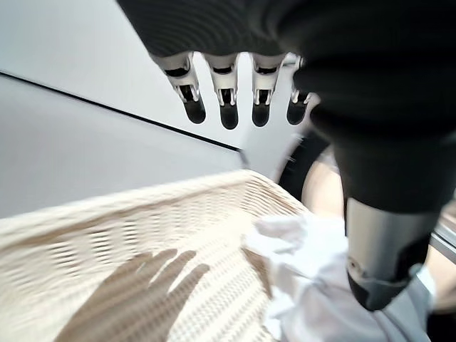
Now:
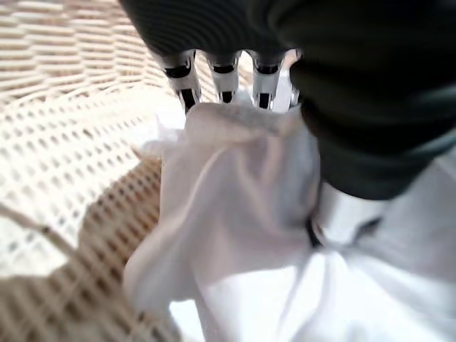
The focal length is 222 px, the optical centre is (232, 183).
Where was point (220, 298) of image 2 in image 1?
out of view
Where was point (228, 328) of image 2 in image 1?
out of view
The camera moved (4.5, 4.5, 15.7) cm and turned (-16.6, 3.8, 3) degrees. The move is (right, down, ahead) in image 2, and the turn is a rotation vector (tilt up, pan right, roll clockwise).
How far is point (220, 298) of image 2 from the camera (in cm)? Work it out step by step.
Match in image 1: out of view, so can't triangulate
Depth by eye ≈ 9.2 cm
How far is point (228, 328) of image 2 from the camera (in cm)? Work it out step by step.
Match in image 1: out of view, so can't triangulate
Depth by eye ≈ 9.0 cm
